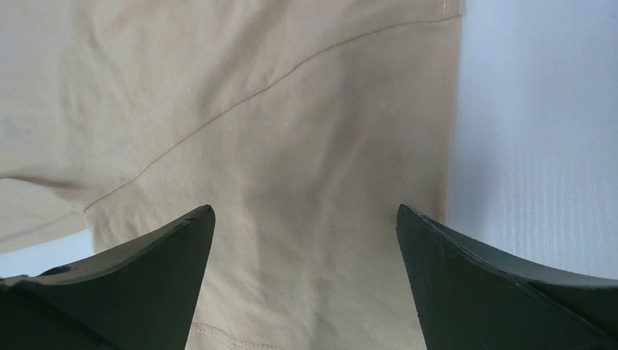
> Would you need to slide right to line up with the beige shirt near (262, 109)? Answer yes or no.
No.
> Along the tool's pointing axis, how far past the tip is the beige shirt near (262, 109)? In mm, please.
51 mm.
